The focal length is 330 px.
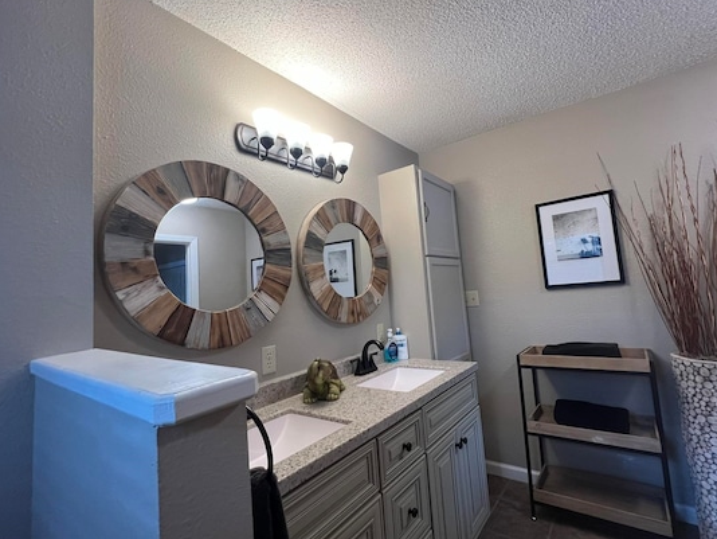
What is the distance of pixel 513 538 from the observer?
1642mm

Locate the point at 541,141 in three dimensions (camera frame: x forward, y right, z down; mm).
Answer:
(2073, 1219, -845)

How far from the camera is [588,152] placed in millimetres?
1914

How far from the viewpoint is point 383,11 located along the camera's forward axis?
128cm

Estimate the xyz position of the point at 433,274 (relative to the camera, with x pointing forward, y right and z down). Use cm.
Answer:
(207, 48, 3)

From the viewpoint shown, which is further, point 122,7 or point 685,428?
point 685,428

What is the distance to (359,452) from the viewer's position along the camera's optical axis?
1032mm

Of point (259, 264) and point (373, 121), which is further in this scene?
point (373, 121)

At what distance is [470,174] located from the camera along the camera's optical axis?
2374 millimetres

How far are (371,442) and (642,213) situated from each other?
75.4 inches

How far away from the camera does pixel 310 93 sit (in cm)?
180

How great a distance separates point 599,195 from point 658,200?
0.28 m

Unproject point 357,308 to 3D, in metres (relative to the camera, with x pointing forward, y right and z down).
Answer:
(1.88, 0.01, 0.21)

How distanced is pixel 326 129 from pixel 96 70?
102 cm

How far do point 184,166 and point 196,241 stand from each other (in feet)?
0.89

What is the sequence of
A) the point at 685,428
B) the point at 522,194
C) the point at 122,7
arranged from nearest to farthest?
the point at 122,7, the point at 685,428, the point at 522,194

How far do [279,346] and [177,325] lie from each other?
17.7 inches

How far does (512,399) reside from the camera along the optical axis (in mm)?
2160

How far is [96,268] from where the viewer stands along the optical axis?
42.0 inches

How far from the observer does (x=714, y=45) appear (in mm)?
1455

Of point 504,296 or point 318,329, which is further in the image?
point 504,296

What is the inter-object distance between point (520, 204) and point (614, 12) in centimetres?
108

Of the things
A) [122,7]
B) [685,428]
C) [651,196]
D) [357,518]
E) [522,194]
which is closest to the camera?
[357,518]
